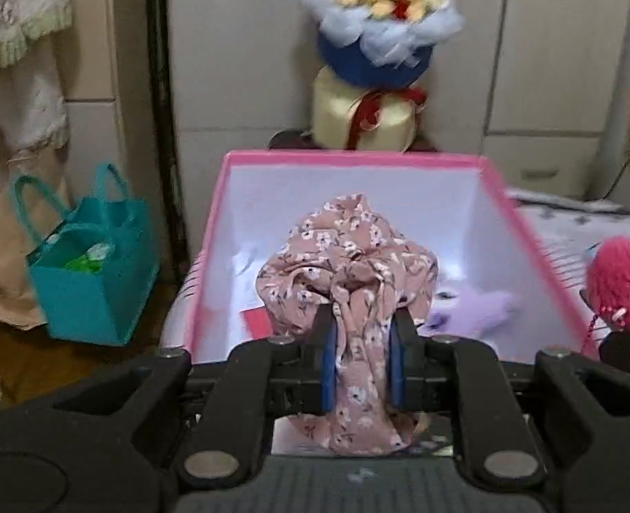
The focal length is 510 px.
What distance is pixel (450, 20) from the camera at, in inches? 29.6 in.
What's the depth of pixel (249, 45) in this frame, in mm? 977 mm.
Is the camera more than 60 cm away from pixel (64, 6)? Yes.
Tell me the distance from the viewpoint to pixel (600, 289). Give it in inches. 7.2 in.
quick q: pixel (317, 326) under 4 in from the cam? No.
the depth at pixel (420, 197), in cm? 40.7 cm.
